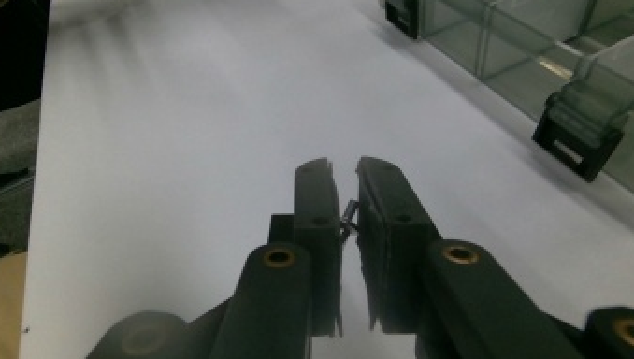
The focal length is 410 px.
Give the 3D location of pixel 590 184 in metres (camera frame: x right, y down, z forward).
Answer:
(0.102, 0.002, 0.154)

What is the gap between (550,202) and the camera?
0.15 m

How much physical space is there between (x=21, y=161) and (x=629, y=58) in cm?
159.2

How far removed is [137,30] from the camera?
0.966ft

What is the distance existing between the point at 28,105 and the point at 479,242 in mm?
1829

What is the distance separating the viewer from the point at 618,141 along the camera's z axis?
0.447ft

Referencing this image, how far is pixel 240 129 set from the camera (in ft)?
0.68

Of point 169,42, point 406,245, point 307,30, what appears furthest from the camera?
point 169,42

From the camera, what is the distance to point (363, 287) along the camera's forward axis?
0.471 ft

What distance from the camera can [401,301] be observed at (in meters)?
0.08

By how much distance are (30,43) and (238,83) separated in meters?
1.21

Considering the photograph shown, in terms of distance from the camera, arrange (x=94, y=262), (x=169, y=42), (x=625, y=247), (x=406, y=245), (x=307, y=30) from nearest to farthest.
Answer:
(x=406, y=245) → (x=625, y=247) → (x=94, y=262) → (x=307, y=30) → (x=169, y=42)

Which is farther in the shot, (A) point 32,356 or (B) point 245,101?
(B) point 245,101

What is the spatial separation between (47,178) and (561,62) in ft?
0.79

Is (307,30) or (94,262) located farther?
(307,30)

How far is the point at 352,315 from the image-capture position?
138mm

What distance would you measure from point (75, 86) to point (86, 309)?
16.5 cm

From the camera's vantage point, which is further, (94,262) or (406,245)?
(94,262)

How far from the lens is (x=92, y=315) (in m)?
0.15

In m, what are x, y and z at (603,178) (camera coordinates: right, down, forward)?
(0.107, 0.000, 0.154)

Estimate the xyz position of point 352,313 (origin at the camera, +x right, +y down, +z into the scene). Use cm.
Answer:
(1.2, 4.5, 13.9)

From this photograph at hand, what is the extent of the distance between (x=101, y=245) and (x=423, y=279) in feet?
0.50

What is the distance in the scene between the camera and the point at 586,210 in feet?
0.48
